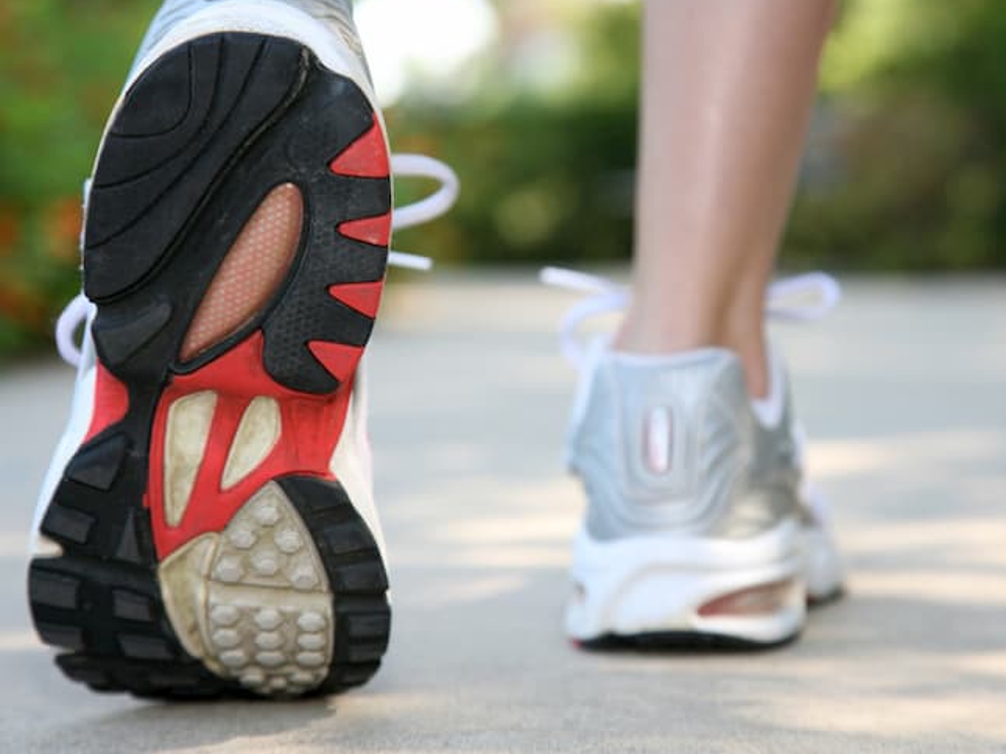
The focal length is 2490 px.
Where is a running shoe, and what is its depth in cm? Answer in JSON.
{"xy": [692, 489], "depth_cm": 83.7}
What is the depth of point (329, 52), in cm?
70.6
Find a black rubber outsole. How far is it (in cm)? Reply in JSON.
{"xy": [145, 323], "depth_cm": 70.1}
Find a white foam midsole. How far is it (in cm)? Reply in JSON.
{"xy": [684, 583], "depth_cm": 82.9}
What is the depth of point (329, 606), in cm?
72.0
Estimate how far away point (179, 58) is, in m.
0.696
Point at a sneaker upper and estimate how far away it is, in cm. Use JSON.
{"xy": [681, 447], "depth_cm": 84.0}
